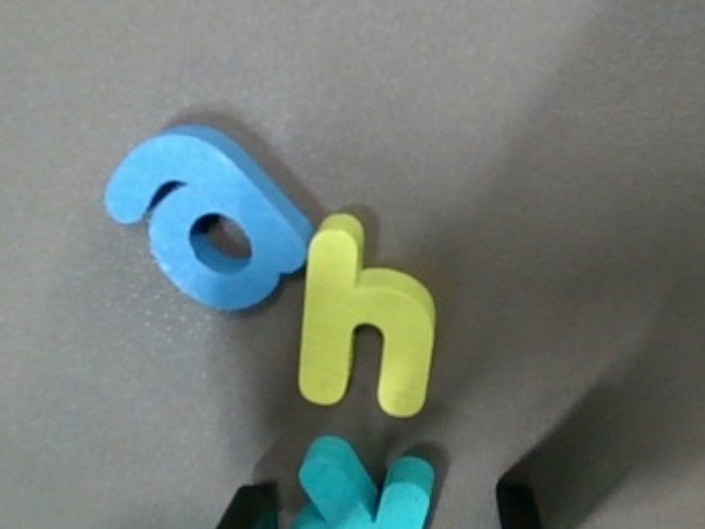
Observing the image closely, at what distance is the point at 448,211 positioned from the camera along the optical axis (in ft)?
0.448

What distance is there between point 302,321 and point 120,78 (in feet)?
0.176

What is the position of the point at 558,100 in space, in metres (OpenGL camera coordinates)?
(0.034, 0.027, -0.126)

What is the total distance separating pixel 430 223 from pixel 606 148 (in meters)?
0.033

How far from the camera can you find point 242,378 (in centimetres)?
15.6

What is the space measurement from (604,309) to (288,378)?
6.1cm

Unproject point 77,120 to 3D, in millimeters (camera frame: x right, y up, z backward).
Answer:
(-48, 26, -143)

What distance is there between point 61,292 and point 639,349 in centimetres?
10.9

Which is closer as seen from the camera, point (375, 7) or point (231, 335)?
point (375, 7)

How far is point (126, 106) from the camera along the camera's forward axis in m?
0.140

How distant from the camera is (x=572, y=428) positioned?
0.147 metres

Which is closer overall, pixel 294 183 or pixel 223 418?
pixel 294 183

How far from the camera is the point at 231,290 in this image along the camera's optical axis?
0.463 feet

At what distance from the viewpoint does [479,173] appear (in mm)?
133

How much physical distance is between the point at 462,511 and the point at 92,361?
0.079 m

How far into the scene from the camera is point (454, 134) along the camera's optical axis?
13.2 cm

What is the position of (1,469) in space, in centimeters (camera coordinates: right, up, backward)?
(-7.3, -4.3, -17.4)

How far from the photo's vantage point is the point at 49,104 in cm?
14.3

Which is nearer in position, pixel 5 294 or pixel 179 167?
pixel 179 167

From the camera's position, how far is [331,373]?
0.144 metres

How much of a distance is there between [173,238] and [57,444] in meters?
0.059
